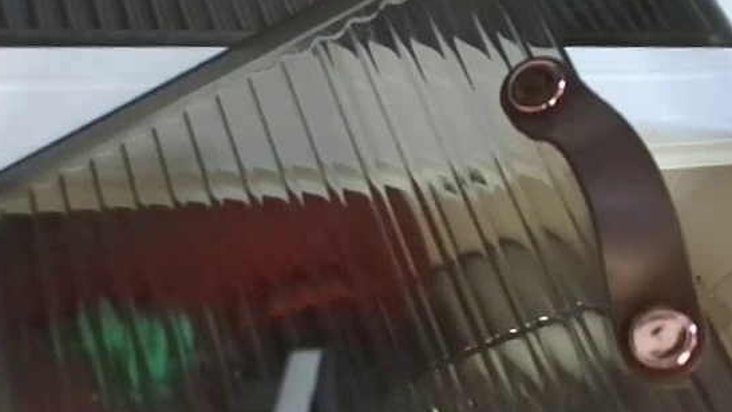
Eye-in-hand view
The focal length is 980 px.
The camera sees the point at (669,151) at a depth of 45.6 centimeters.
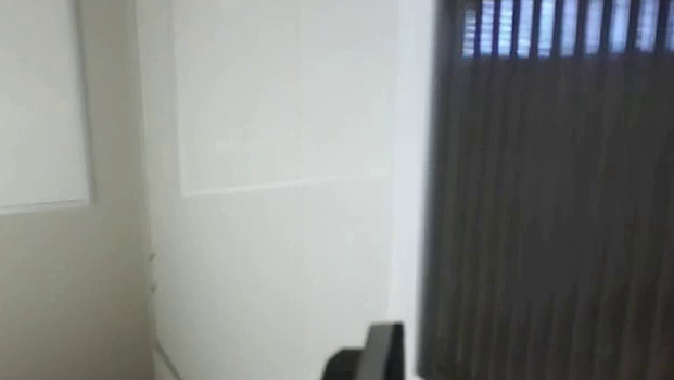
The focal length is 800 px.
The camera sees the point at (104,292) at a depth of 239.7 centimeters.
